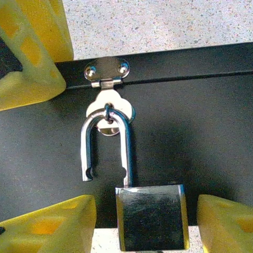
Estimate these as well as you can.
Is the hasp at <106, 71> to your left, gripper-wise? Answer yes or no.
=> Yes
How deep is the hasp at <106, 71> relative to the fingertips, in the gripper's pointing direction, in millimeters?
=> 33mm
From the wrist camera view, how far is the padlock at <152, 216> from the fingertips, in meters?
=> 0.009m
